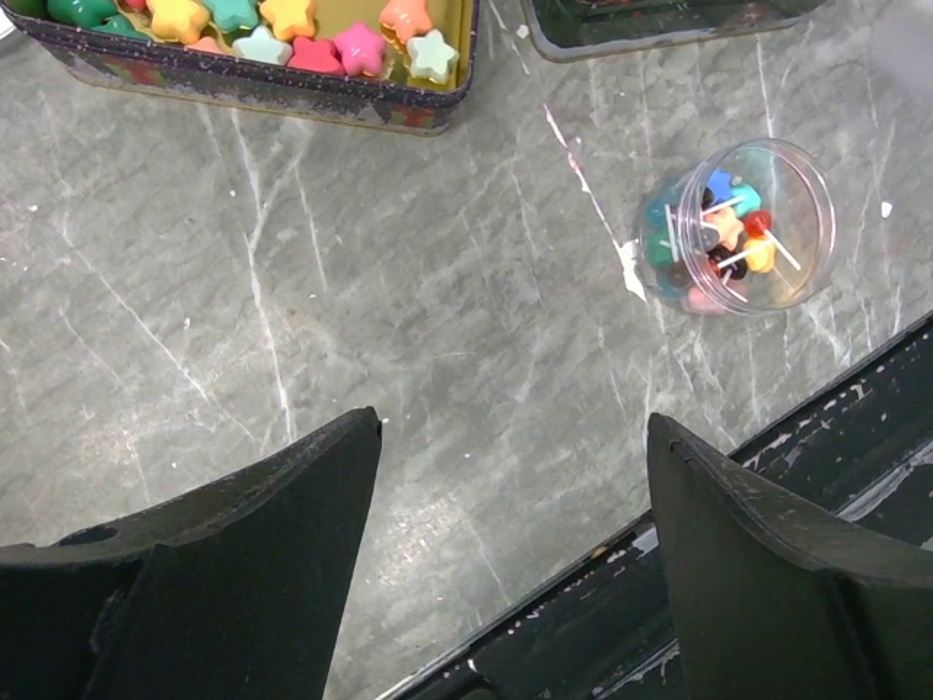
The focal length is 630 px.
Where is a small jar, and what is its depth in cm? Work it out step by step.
Pixel: (736, 222)
Edges: (640, 226), (834, 226)
Size in the image = 834 - 640 = 194 px
Real size ≈ 9.3 cm
Depth = focal length × real size / size in the image = 630 × 9.3 / 194 = 30.2 cm
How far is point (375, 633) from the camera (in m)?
0.31
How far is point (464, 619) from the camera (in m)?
0.32
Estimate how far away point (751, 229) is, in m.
0.34
